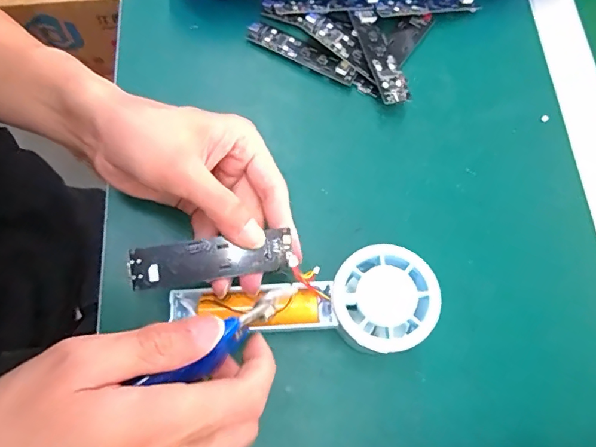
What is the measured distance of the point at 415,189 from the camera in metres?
0.345

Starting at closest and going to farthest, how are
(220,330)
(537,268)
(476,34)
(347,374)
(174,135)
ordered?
1. (220,330)
2. (174,135)
3. (347,374)
4. (537,268)
5. (476,34)

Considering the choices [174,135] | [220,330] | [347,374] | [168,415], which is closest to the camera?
[168,415]

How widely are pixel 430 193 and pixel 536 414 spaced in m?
0.160

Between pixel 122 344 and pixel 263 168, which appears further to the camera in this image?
pixel 263 168

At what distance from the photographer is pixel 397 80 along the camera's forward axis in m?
0.349

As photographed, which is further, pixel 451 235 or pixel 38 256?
pixel 38 256

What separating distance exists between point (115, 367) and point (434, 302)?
16.3 cm

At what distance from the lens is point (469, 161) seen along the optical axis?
1.152 ft

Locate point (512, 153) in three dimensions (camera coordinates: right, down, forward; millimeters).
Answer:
(164, -54, 355)

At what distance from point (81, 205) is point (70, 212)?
1.7 centimetres

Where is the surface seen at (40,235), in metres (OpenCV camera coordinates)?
(-0.242, 0.011, 0.437)

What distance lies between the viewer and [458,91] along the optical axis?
36.9 centimetres

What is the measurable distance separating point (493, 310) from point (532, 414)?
0.222 ft

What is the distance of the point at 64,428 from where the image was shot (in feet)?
0.547

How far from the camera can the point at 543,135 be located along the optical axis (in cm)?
36.5

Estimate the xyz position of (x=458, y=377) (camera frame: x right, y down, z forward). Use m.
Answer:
(0.105, 0.101, 0.306)

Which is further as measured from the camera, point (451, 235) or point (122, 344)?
point (451, 235)

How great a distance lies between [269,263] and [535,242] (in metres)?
0.201

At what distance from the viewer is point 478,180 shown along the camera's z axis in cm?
34.8

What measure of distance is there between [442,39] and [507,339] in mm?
243

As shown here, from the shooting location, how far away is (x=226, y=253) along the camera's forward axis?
26.7 cm

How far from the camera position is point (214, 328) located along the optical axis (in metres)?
0.205
